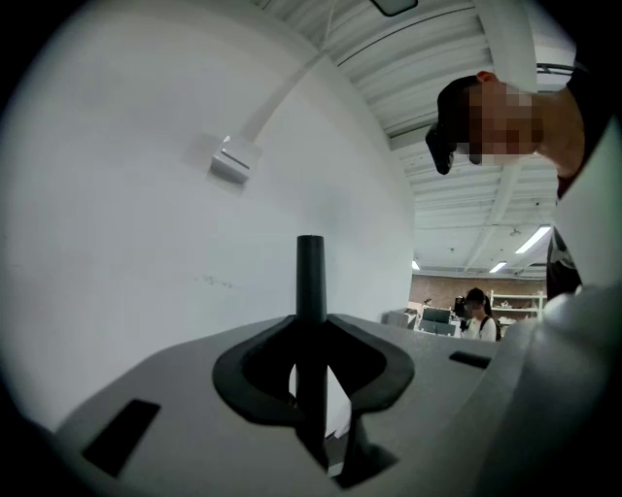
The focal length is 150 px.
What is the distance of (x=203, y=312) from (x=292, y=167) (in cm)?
43.4

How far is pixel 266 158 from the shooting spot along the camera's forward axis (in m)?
0.347

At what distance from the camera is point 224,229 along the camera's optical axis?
0.932 ft

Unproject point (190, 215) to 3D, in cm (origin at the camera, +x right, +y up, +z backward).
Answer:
(-23.4, 6.1, -23.7)

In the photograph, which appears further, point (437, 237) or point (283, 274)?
point (437, 237)

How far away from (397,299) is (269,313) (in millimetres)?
1270

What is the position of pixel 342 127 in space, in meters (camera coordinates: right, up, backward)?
(0.159, 0.600, -0.607)

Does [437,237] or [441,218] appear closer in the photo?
[441,218]

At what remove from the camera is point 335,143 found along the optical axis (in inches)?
21.96

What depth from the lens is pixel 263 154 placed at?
0.341m

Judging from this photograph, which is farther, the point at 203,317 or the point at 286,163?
the point at 286,163

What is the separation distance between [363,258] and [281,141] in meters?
0.594

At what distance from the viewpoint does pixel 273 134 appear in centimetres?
35.9

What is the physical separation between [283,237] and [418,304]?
24.143 feet

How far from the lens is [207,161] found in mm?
251

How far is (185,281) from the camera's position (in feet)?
0.743

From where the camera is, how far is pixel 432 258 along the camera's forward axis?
14.440ft
